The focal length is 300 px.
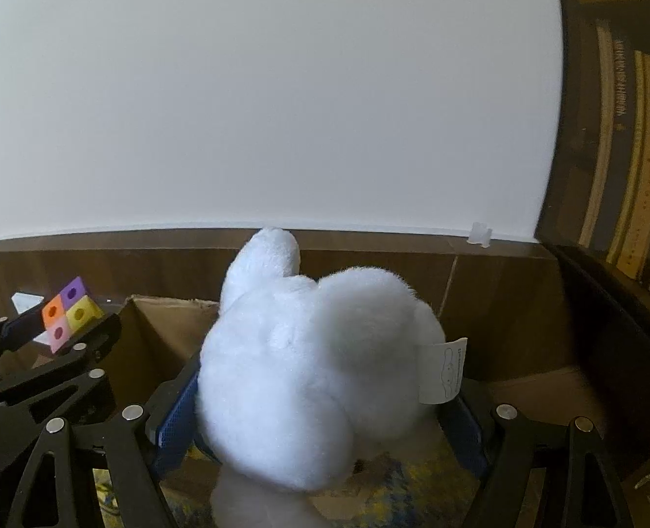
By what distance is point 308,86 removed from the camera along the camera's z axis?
232 mm

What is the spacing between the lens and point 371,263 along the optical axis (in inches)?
10.57

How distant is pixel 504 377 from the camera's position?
37.2 cm

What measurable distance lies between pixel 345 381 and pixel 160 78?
0.295m

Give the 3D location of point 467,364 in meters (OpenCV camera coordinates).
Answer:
(0.187, 0.130, 0.347)

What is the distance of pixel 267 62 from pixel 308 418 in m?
0.266

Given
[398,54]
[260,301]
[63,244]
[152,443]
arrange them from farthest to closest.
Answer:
[63,244], [398,54], [260,301], [152,443]

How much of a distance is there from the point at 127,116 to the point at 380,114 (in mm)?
248

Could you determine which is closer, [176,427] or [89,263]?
[176,427]

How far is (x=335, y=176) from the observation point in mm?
274

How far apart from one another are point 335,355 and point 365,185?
0.229 meters

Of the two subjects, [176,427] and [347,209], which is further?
[347,209]

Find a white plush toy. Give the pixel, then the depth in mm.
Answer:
[314, 364], 77 mm

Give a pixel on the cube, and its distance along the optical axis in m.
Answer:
(73, 318), 0.131 m

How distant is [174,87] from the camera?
0.220m

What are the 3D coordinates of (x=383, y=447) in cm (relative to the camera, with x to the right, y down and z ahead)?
(1.9, 5.8, 8.2)

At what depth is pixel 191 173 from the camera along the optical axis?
0.263 m

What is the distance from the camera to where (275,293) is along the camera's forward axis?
0.319 feet

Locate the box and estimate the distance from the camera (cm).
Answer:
(158, 320), 26.7 cm

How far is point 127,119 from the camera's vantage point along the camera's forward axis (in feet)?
0.746
